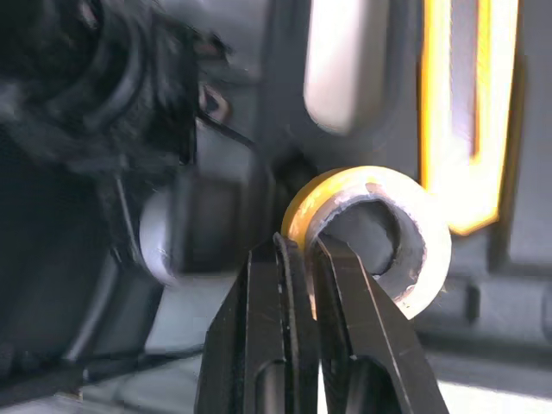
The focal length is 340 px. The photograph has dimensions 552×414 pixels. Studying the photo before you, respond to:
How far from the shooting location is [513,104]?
102 mm

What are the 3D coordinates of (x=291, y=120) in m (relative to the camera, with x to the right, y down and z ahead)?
(0.006, -0.033, 0.123)

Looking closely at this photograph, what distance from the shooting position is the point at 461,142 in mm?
106

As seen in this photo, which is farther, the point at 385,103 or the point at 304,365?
the point at 385,103

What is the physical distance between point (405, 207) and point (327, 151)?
0.037m

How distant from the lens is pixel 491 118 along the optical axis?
10.4cm

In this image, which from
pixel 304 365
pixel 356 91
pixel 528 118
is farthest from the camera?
pixel 356 91

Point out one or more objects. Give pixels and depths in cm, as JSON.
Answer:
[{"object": "yellow tape roll", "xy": [371, 181], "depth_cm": 9.3}]

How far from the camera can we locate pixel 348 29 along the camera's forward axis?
0.124 meters

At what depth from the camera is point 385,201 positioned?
9.8 cm

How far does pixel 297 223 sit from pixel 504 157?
0.223ft

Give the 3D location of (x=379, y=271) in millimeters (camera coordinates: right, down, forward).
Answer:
(34, 20, 110)

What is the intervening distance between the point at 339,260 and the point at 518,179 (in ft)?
0.220

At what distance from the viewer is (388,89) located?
11.3 centimetres

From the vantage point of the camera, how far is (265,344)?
0.058 metres

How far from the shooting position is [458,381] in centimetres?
10.8

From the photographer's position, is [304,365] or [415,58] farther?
[415,58]
